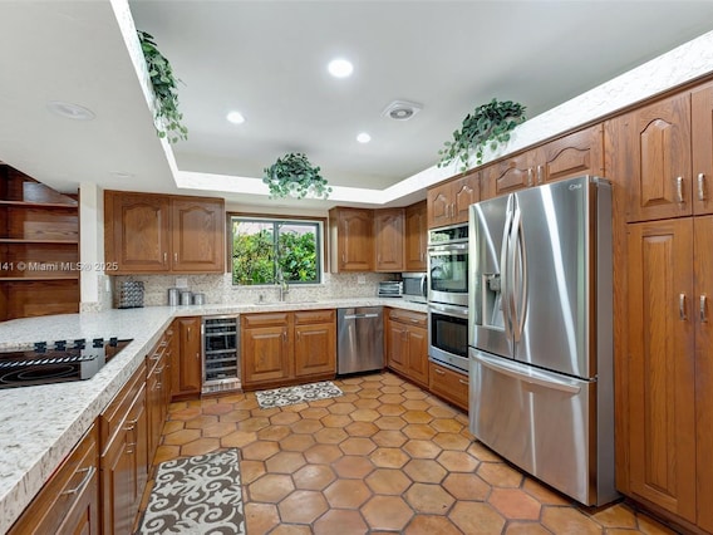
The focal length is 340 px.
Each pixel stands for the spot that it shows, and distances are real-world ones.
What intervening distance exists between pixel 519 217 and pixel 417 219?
2.23 m

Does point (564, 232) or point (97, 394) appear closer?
point (97, 394)

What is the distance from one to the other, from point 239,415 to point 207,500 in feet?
3.75

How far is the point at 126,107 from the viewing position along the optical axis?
169 centimetres

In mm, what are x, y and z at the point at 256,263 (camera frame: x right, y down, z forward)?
(-1275, -57, 4331)

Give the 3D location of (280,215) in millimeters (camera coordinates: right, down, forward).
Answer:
(-988, -681, 4414)

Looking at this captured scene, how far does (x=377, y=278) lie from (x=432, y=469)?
2966 mm

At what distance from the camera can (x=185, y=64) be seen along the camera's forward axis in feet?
6.81

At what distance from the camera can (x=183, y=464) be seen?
222 centimetres

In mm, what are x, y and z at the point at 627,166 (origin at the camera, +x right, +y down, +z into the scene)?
(1405, -525, 1740)

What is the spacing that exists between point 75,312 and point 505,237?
408cm

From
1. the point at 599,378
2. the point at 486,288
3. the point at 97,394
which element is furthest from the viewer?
the point at 486,288

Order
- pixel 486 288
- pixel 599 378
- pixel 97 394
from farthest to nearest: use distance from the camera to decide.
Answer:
pixel 486 288 > pixel 599 378 > pixel 97 394

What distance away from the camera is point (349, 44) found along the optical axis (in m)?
1.91

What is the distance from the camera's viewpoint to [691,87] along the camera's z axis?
1.51m

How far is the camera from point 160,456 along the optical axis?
2306mm

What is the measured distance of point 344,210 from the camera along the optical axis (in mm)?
4396

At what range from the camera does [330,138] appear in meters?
3.27

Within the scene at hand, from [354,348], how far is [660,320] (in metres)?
2.87

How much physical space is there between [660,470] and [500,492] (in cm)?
78

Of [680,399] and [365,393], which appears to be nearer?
[680,399]

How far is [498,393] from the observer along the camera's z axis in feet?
7.29
